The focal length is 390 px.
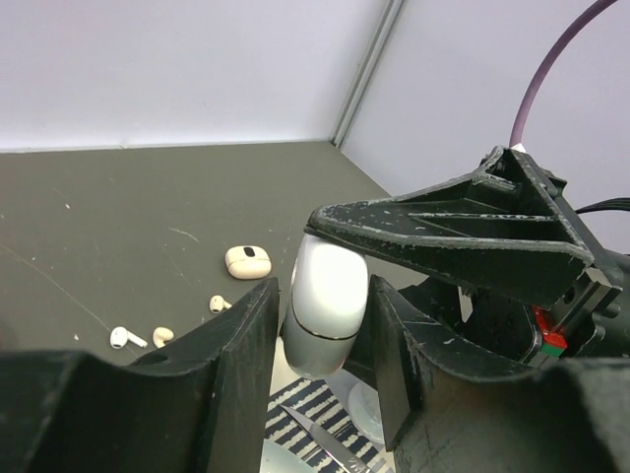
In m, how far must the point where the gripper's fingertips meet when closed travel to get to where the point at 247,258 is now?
0.324

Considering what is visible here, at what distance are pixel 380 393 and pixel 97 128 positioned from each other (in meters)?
0.606

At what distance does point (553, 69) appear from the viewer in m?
0.593

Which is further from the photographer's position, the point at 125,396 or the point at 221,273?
the point at 221,273

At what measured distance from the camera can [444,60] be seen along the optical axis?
0.718m

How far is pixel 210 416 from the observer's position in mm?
64

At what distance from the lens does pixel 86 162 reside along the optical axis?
52.4 cm

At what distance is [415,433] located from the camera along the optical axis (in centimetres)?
7.4

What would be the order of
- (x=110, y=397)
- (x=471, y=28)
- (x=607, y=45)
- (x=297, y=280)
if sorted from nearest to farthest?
(x=110, y=397) → (x=297, y=280) → (x=607, y=45) → (x=471, y=28)

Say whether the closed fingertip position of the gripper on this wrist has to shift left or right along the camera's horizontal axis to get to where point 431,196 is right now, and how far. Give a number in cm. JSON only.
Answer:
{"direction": "right", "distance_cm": 4.2}

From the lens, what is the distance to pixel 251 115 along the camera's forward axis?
733 mm

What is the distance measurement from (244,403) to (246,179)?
571 mm

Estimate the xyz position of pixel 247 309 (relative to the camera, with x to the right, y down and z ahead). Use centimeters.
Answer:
(-2.0, 2.0, 10.8)

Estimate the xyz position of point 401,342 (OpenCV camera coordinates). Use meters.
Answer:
(0.019, 0.024, 0.088)

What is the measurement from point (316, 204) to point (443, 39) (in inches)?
15.58

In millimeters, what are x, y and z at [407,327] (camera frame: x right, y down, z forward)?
(21, 22, 94)

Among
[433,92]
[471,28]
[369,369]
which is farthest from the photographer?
[433,92]

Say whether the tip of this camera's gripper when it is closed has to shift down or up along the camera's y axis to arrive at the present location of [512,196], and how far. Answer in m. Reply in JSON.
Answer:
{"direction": "up", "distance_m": 0.036}

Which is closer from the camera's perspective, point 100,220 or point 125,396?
point 125,396

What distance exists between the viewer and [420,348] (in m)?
0.081

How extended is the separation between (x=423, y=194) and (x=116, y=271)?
371 millimetres

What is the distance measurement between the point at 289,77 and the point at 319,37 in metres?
0.089

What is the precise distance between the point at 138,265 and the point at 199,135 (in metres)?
0.338

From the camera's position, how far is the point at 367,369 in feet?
0.482

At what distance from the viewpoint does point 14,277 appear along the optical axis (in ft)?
1.185

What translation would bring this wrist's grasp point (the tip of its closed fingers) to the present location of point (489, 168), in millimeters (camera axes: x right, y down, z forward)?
(74, -49, 19)

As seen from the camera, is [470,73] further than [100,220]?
Yes
